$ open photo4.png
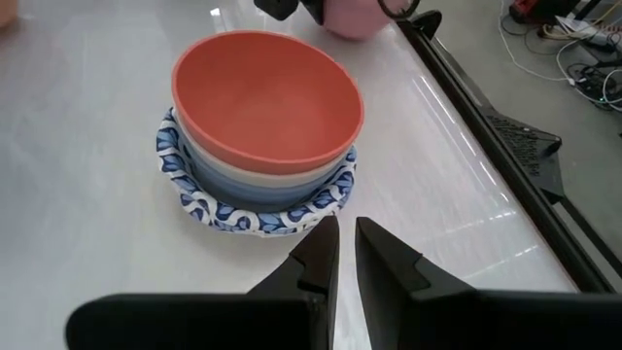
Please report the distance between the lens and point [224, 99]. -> roughly 27.6 centimeters
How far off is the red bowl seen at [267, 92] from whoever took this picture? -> roughly 29.9 centimeters
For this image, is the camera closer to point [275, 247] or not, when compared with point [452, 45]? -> yes
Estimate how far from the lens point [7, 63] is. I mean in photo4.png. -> roughly 36.5 centimeters
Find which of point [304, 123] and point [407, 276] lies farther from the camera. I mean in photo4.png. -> point [304, 123]
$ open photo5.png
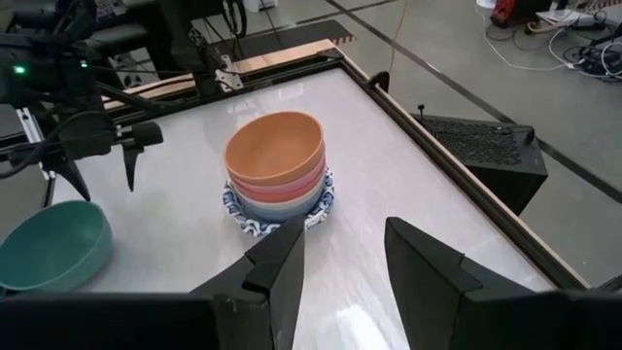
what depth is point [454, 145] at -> roughly 102.3 centimeters
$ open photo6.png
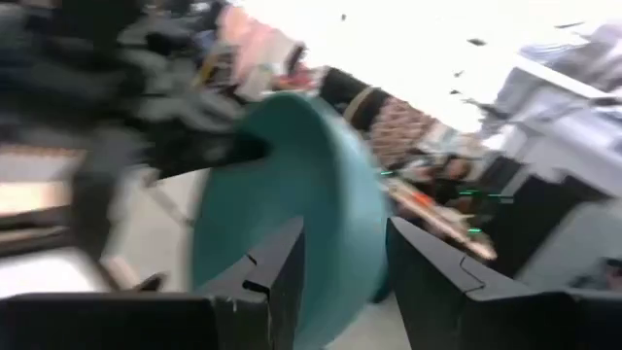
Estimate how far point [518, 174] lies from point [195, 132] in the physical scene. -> roughly 331.5 centimeters
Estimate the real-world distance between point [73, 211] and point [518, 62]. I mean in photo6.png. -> roughly 378.3 centimeters
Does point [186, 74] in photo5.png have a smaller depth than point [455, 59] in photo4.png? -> yes
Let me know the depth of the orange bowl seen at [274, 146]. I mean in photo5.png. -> roughly 50.6 centimeters
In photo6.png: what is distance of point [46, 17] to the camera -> roughly 17.8 centimeters
